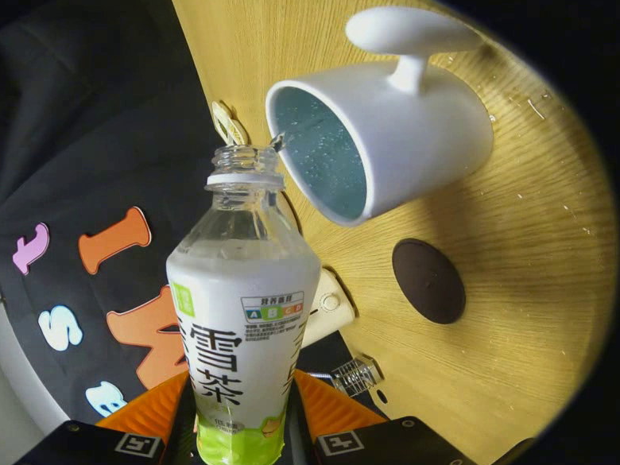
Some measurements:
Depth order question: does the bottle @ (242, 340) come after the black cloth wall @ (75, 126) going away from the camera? nope
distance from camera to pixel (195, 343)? Somewhere near 79 mm.
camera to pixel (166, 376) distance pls That's 620 mm.
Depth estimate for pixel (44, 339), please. Looks like 550 mm.
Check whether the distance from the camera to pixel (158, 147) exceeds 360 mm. yep
